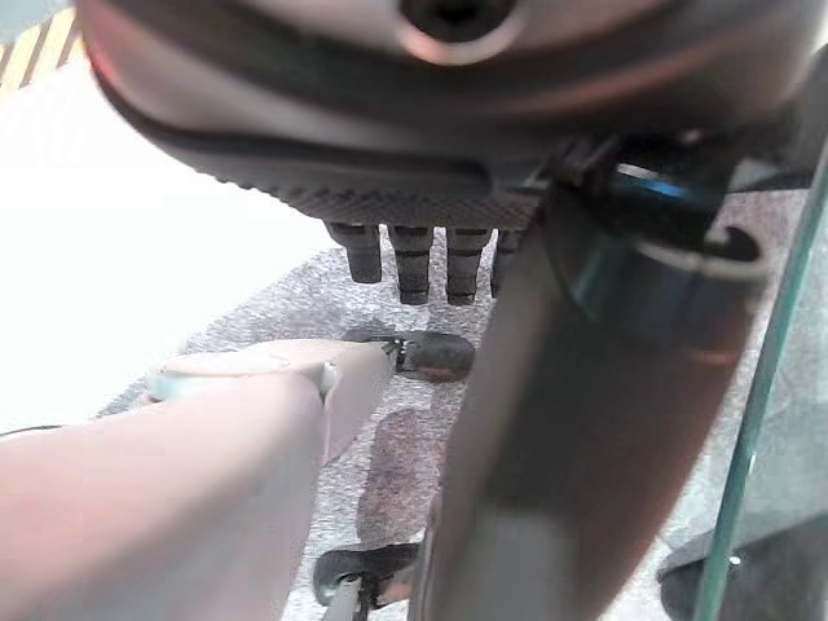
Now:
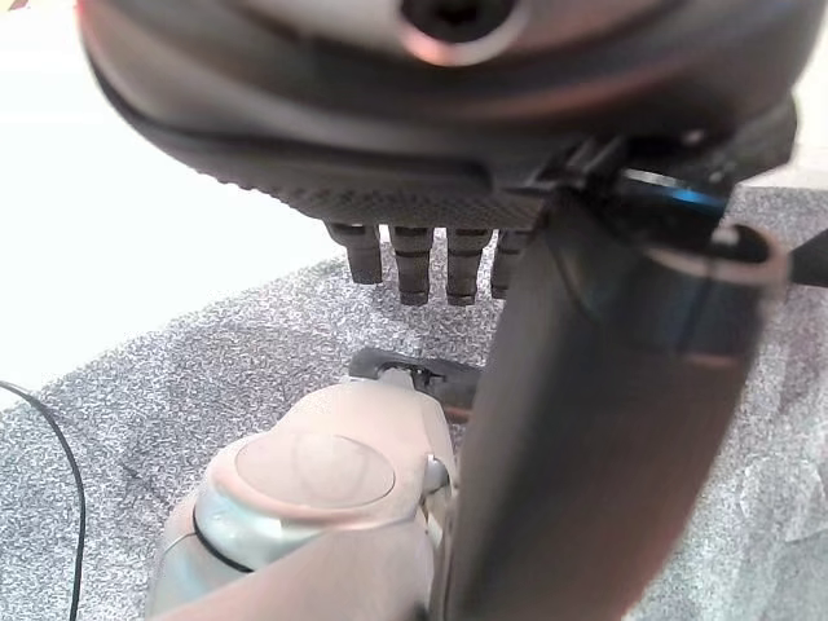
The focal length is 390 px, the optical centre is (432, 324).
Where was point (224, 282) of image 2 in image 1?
[215, 305]
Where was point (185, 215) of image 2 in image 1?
[170, 255]
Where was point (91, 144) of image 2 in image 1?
[78, 211]
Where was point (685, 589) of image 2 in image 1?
hidden
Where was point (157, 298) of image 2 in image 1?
[162, 329]
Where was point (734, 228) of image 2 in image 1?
on the gripper
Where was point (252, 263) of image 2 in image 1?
[235, 283]
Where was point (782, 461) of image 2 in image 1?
hidden
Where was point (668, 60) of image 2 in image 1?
on the gripper
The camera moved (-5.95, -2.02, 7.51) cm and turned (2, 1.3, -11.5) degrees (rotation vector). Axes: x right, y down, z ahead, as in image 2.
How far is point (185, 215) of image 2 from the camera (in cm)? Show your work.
Same point in image 1: (170, 255)
Lens distortion: small
With the camera's turn undone = (170, 255) rotated by (-2, -1.3, 11.5) degrees = (177, 216)
Disparity in x = 177 − 185 = -8 px, too small to triangulate
Depth by eye ≈ 48.4 cm
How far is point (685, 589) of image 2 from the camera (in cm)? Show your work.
Same point in image 1: hidden, so can't triangulate
Depth by eye ≈ 50.0 cm
